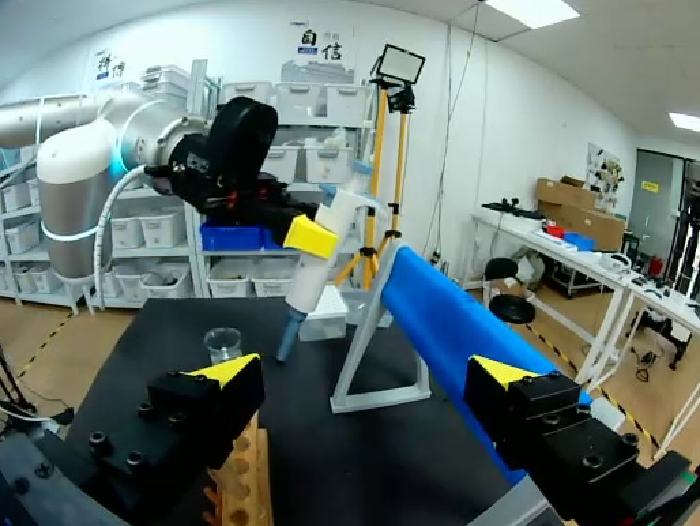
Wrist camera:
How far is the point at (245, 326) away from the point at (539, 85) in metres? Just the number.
3.7

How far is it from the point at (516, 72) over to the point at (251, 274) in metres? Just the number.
3.3

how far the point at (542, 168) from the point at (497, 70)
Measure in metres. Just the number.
1.3

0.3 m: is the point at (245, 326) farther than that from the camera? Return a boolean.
true

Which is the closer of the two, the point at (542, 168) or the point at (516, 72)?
point at (516, 72)

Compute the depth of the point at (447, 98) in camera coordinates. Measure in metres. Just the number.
2.2

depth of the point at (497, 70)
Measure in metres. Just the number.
2.2

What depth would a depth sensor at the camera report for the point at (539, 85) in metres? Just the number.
2.3

